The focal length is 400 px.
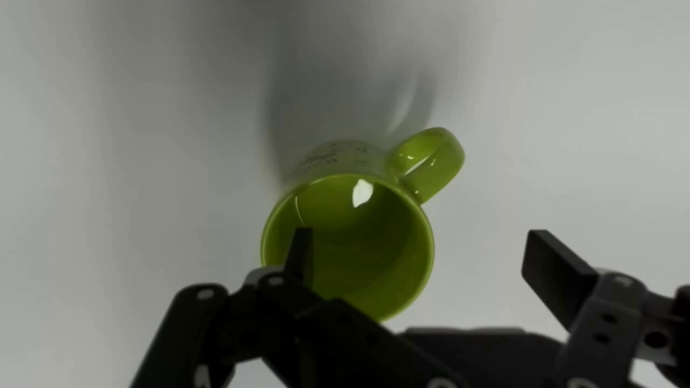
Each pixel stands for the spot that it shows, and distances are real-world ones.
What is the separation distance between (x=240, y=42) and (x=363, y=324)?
214mm

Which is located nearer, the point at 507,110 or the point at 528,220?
the point at 507,110

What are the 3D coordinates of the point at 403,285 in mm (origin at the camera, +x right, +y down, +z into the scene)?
(31, 49, 215)

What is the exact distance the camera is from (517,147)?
27.1 cm

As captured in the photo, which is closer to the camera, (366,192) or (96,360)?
(366,192)

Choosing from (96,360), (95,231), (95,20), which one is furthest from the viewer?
(96,360)

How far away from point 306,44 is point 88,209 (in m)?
0.193

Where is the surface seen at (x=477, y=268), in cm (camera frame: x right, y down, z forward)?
(9.9, 5.5, 30.0)

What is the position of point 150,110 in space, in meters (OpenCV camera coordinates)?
(-0.130, -0.056, 0.261)

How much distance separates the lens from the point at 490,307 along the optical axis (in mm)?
311

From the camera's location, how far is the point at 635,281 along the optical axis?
0.384 feet

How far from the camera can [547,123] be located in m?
0.266

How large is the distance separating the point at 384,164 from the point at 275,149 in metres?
0.088

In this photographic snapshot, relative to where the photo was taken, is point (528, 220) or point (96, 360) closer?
point (528, 220)

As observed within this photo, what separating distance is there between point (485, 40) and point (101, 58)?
24.3 cm

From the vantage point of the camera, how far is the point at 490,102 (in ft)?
0.857

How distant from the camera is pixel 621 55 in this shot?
0.830 ft

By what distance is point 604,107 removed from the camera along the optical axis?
0.263 meters

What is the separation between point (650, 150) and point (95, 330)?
433 mm

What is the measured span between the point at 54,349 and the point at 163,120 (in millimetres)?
216

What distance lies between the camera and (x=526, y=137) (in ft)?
0.882

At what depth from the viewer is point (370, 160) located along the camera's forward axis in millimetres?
209

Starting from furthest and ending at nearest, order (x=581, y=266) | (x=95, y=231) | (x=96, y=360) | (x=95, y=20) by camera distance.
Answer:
1. (x=96, y=360)
2. (x=95, y=231)
3. (x=95, y=20)
4. (x=581, y=266)
